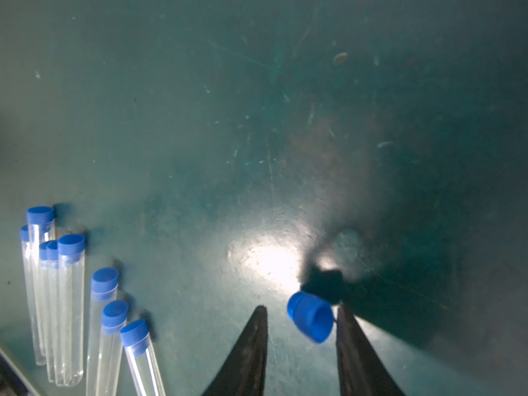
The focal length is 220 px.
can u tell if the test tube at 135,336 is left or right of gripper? Left
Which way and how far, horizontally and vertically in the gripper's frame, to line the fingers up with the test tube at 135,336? 11.7 cm left and 6.9 cm down
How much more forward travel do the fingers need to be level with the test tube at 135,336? 3.6 cm
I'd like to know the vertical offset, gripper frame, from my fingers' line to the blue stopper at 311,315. 0.7 cm up
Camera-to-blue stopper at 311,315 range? 8.9 cm
